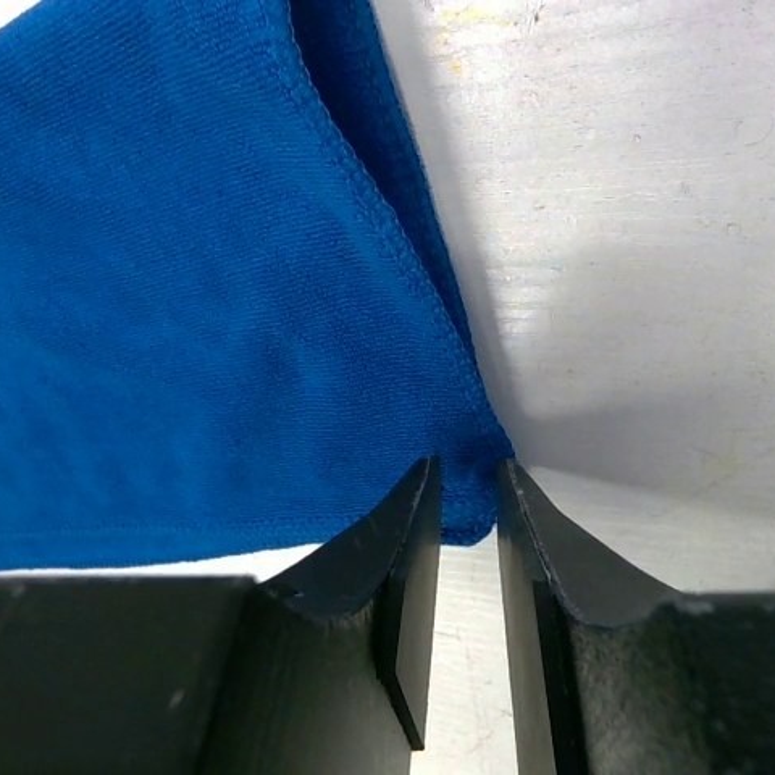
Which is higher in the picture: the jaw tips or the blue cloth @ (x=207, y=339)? The blue cloth @ (x=207, y=339)
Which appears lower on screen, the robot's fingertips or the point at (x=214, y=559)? The point at (x=214, y=559)
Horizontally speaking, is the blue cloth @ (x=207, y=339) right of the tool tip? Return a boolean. False
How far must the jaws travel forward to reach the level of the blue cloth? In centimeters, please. 2.8 cm
